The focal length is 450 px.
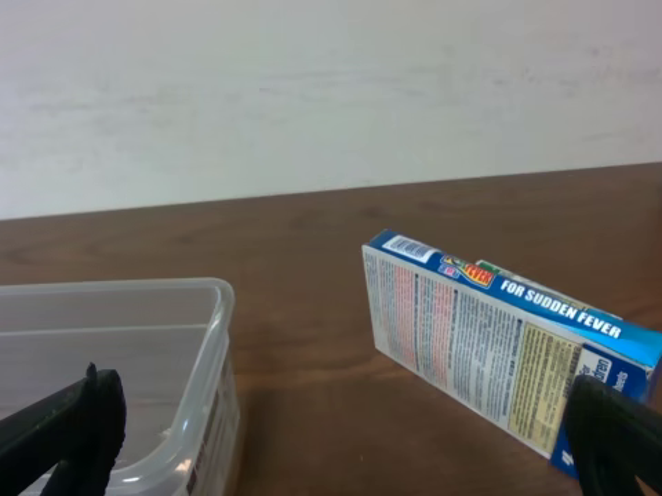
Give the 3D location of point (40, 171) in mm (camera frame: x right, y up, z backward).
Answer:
(-368, 97, -573)

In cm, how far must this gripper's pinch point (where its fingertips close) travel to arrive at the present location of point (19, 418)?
5.7

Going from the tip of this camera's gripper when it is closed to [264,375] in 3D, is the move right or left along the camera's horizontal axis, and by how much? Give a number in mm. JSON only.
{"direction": "left", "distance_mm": 52}

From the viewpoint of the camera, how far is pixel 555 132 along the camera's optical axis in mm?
588

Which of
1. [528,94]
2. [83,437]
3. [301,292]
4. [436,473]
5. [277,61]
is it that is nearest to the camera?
[83,437]

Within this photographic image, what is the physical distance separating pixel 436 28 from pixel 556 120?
0.206 meters

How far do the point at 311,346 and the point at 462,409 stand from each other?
12.4 cm

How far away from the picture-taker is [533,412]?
24.8 cm

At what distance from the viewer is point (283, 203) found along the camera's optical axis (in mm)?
592

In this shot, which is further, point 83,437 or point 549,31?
point 549,31

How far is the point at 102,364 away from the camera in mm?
303

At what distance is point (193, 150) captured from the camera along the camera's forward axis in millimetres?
571

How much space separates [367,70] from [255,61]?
132mm

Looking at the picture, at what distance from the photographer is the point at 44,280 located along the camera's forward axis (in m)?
0.472

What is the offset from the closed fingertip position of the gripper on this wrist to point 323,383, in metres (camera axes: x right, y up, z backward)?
(-0.008, -0.063, -0.228)

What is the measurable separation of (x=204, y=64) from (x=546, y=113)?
1.423 ft

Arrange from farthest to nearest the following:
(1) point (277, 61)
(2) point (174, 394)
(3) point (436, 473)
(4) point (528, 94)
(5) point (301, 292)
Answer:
(4) point (528, 94) > (1) point (277, 61) > (5) point (301, 292) > (2) point (174, 394) > (3) point (436, 473)

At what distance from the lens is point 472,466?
0.850 ft

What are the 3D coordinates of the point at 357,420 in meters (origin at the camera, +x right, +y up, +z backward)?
(0.018, -0.114, -0.293)

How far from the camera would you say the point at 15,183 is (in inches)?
22.80

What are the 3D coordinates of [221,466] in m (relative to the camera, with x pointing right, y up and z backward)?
(-0.060, -0.119, -0.245)

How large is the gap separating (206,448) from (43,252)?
42.8 centimetres

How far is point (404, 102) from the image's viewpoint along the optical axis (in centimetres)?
55.7

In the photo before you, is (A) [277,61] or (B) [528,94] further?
(B) [528,94]

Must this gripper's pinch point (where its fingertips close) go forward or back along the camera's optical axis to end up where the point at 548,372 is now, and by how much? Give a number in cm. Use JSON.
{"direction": "forward", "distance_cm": 13.0}

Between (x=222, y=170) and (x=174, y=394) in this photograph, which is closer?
(x=174, y=394)
